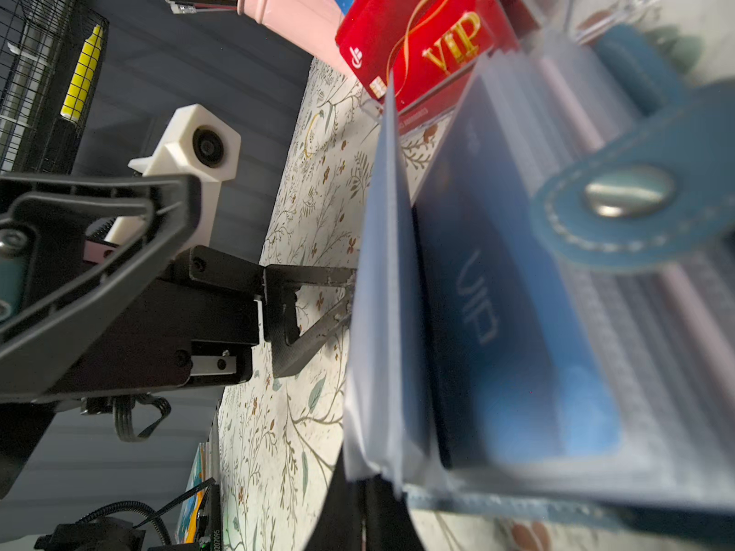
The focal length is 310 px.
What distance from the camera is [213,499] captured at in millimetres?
394

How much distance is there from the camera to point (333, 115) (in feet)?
1.130

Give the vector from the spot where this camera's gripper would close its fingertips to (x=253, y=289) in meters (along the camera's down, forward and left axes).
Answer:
(-0.040, 0.096, 0.069)

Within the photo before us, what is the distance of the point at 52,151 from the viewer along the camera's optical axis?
36.1cm

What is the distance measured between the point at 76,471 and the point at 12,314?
653mm

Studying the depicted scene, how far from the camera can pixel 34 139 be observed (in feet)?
1.483

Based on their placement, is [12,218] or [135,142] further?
[135,142]

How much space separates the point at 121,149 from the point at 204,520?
0.535 m

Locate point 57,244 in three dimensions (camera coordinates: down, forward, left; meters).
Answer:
(-0.010, 0.101, 0.103)

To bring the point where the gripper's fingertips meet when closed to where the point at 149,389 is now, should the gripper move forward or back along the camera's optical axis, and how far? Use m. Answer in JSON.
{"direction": "forward", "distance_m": 0.033}

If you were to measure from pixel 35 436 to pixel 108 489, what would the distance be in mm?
518

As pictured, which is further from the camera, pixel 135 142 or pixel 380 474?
pixel 135 142

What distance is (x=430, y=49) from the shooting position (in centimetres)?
13.1

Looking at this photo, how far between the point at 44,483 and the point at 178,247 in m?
0.716

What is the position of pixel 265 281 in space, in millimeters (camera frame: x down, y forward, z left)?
(4, 200, 66)

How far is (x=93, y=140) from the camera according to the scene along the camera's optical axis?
488 millimetres

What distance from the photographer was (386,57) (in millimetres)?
148

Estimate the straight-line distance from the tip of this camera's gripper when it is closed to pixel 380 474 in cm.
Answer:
2.5

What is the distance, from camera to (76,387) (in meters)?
0.105

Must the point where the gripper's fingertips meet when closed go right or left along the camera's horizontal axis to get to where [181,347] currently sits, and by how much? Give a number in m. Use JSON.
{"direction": "left", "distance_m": 0.084}

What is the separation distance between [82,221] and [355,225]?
14.7cm

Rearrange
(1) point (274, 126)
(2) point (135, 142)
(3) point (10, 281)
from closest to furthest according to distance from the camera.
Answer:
(3) point (10, 281) < (2) point (135, 142) < (1) point (274, 126)

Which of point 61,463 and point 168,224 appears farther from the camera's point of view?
point 61,463

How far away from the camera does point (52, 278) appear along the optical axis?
0.323 ft

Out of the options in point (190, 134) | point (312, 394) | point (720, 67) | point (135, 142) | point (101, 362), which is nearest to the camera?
point (720, 67)

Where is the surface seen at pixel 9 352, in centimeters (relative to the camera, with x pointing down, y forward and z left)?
(1.9, 8.1, 9.4)

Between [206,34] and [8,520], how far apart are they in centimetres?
81.8
